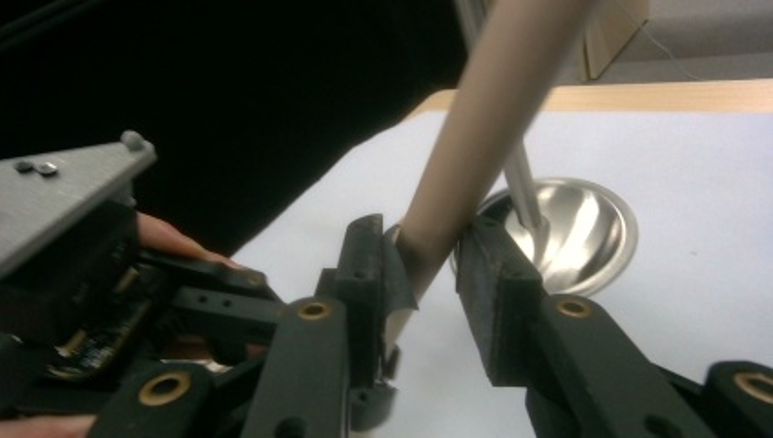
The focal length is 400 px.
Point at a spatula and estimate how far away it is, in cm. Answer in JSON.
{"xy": [493, 119], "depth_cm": 8.0}
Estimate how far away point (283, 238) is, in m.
0.47
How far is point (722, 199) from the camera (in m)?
0.28
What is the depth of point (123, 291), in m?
0.15
